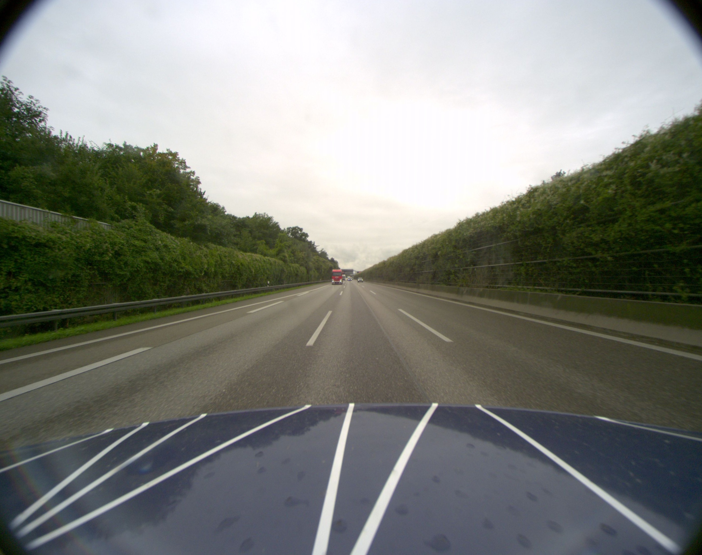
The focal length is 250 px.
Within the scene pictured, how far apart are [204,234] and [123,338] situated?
12.6 m

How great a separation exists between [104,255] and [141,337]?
227 inches

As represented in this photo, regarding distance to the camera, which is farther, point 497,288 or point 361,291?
point 361,291

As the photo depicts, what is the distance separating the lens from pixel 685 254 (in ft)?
16.6

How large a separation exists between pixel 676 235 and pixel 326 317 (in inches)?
391

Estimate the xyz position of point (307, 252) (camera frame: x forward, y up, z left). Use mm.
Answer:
(61545, 6778, 11168)

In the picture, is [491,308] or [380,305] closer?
[491,308]

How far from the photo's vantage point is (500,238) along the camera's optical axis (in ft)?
36.5

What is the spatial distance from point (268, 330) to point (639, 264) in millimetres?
10445

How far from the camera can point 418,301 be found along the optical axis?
15886mm

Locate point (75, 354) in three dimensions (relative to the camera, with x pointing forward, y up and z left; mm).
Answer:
(6078, -1831, 6835)

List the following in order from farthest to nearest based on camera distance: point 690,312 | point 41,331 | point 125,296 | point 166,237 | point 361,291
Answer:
point 361,291, point 166,237, point 125,296, point 41,331, point 690,312

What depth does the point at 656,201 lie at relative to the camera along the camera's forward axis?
583 cm

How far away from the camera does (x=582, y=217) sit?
24.5 ft

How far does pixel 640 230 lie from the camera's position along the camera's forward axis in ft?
18.8

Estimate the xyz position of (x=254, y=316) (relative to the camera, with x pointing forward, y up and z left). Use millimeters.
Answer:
(11402, -1682, 4509)

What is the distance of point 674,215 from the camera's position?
17.1ft

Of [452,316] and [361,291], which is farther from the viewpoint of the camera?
[361,291]

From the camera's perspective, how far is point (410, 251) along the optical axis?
29353 millimetres

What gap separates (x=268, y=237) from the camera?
61112mm

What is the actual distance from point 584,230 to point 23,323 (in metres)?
16.3

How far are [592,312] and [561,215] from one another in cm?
318

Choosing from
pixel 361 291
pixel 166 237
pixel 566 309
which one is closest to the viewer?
pixel 566 309
